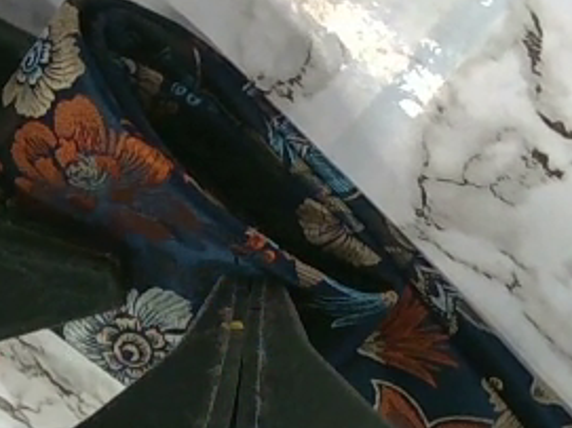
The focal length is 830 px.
Prompt: Depth estimate for point (66, 95), please. Answer in cm. A rough figure will do. Answer in a sentence.
Response: Point (66, 95) sits 14 centimeters from the camera.

Prompt: What's the distance to point (562, 283) from the camera position (cm)? A rough figure will do. Answer in a sentence.
Response: The camera depth at point (562, 283) is 15 centimeters.

Prompt: how far is point (127, 9) from point (425, 93) in real life
Answer in cm. A rough figure will do. Answer in a sentence.
Response: As the crow flies, point (425, 93) to point (127, 9) is 6 centimeters.

Prompt: Estimate the distance from the camera to point (294, 412). Answer in cm. A rough figure will do. Answer in a sentence.
Response: Point (294, 412) sits 9 centimeters from the camera.

Prompt: Give me the range from the camera to point (566, 325). Answer in cm. A rough figure will do. Answer in a sentence.
Response: Looking through the camera, point (566, 325) is about 15 centimeters away.

